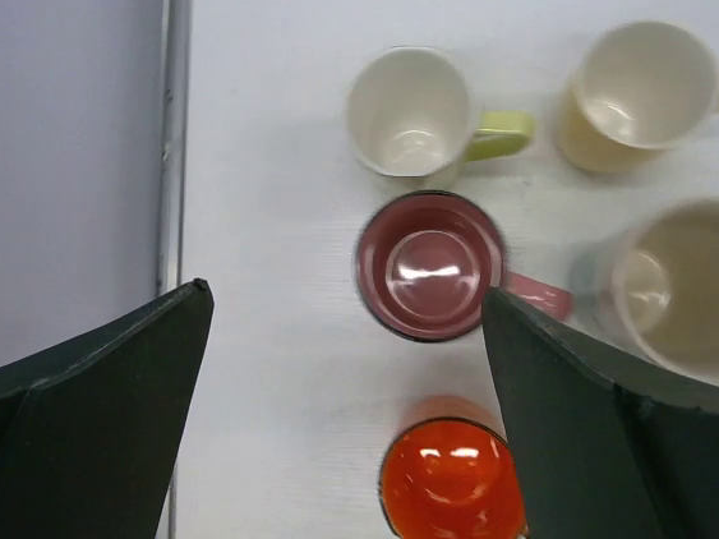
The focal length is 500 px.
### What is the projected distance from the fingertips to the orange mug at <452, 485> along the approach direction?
0.6 cm

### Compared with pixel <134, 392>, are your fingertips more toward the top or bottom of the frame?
Top

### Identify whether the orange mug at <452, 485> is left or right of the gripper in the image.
Right

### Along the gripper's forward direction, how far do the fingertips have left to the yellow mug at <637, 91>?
22.3 cm

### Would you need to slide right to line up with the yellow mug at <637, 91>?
Yes

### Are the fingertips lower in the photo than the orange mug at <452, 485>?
No

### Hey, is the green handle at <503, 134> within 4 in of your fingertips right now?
No

